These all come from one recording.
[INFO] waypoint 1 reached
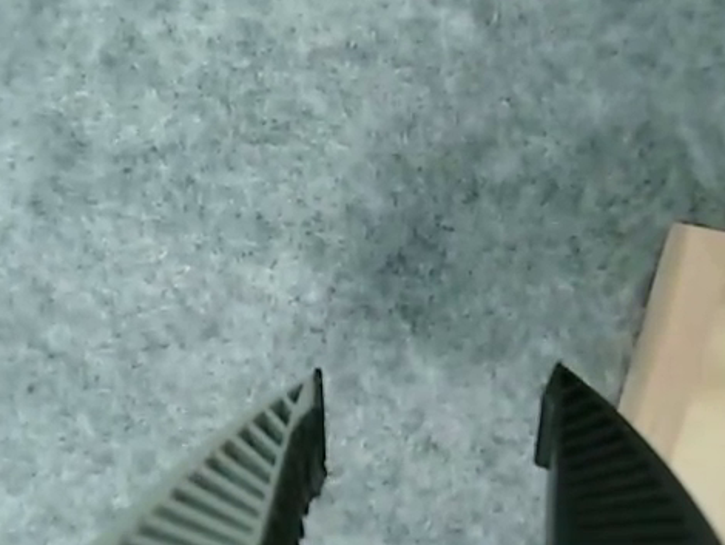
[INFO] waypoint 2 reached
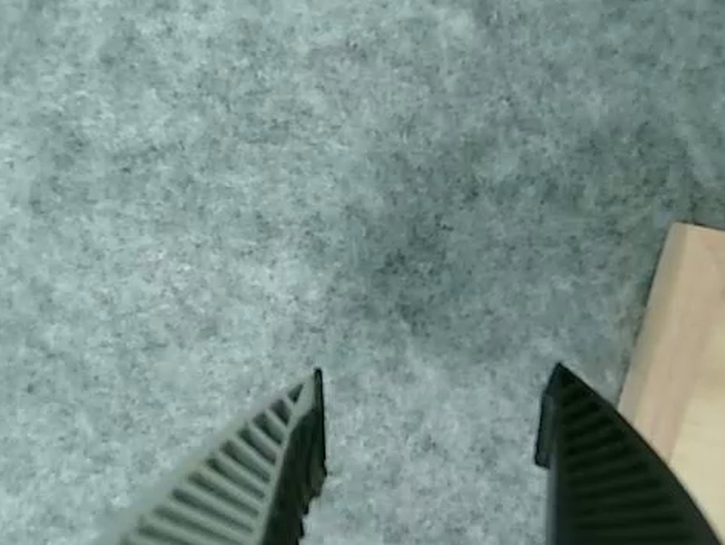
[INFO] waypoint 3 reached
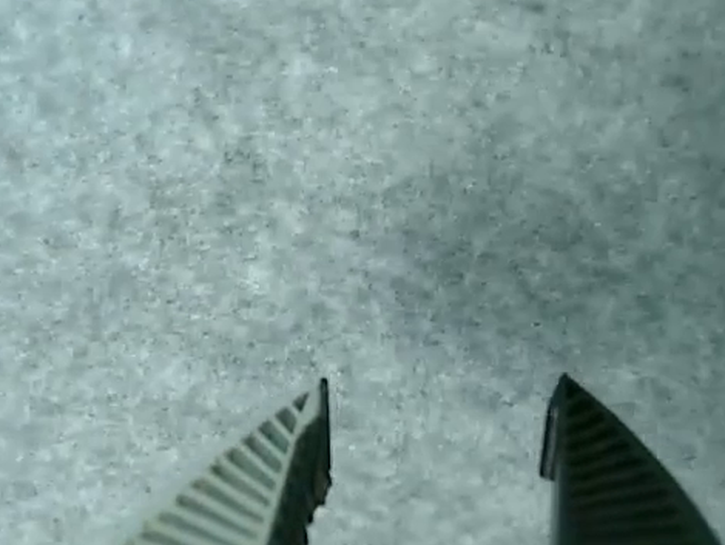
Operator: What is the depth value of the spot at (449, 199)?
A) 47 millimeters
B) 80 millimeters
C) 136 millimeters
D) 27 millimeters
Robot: C)
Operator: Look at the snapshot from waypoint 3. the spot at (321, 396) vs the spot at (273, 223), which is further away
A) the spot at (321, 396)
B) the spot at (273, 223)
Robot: B)
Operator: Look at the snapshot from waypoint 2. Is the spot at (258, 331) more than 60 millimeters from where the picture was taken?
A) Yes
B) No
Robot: A)
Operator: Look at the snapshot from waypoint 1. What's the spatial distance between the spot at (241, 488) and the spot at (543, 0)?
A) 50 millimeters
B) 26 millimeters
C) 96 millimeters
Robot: C)
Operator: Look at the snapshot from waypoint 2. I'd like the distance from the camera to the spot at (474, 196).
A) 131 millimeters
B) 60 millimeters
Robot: A)
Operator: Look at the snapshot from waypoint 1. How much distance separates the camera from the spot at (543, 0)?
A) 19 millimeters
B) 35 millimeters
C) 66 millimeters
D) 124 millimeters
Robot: D)
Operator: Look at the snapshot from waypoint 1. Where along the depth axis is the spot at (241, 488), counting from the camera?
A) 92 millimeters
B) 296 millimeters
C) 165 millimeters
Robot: A)
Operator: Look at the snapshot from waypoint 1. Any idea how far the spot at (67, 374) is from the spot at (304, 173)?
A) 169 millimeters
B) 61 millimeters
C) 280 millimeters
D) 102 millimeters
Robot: B)
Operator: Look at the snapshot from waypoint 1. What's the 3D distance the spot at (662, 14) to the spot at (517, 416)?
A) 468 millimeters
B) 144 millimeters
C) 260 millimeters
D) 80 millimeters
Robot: D)
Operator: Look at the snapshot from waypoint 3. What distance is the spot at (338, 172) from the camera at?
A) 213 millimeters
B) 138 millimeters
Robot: B)
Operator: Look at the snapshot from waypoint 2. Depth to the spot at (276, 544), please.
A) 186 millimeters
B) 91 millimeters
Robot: B)
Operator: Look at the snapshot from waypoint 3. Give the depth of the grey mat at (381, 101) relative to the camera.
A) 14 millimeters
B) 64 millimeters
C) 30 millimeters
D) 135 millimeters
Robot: D)
